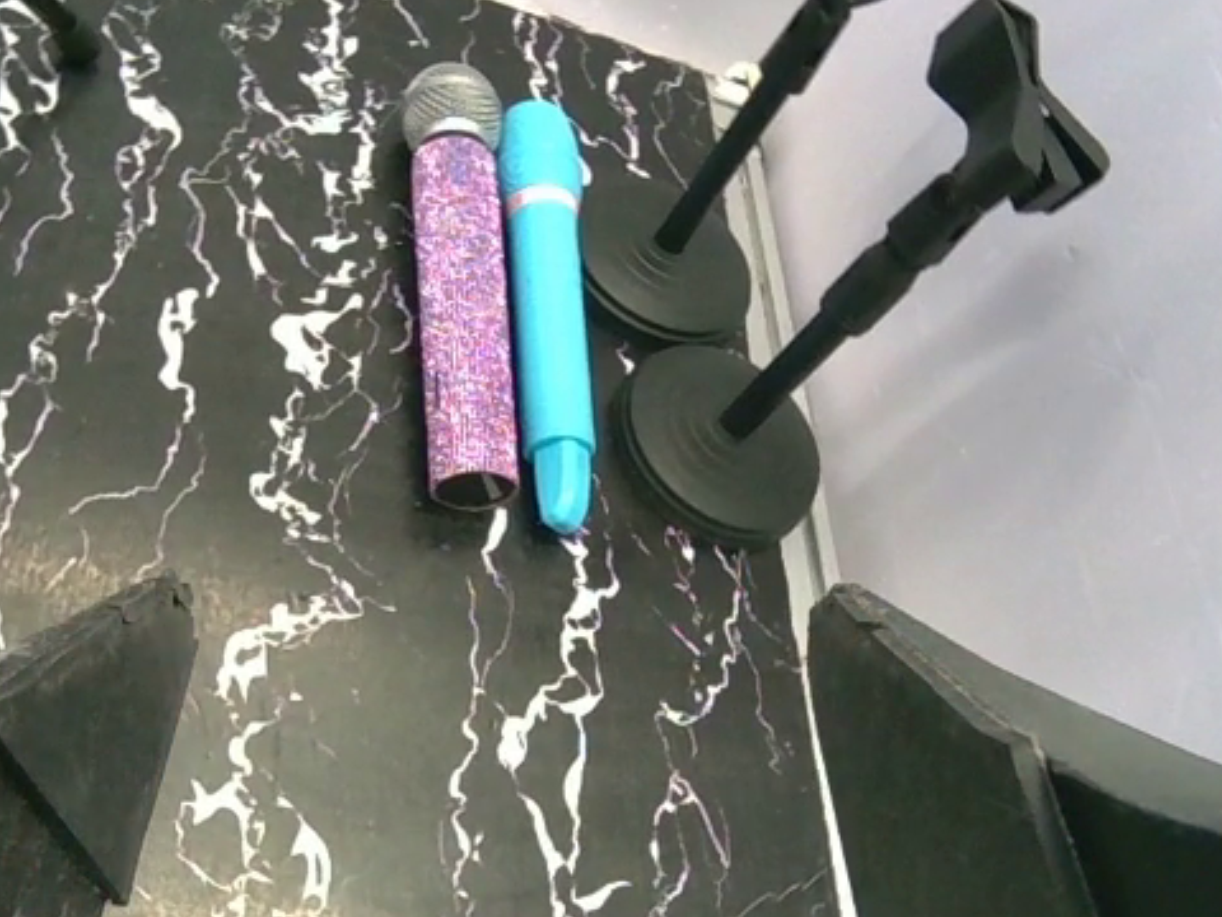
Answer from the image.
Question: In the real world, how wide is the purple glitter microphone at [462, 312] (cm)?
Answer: 3.9 cm.

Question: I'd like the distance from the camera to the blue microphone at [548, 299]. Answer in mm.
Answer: 508 mm.

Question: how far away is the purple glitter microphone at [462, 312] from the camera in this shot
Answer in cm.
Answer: 48.3 cm.

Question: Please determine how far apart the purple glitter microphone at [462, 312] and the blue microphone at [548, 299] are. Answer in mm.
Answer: 47 mm.

